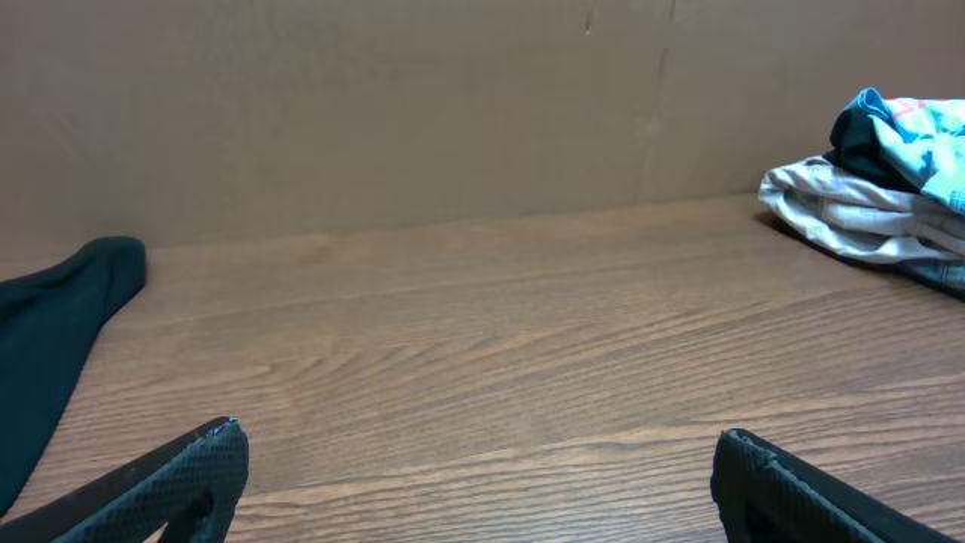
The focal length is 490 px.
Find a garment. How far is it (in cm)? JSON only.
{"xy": [876, 225], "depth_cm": 48.8}
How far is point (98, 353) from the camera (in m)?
0.401
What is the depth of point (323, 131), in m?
0.538
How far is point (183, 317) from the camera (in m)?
0.446
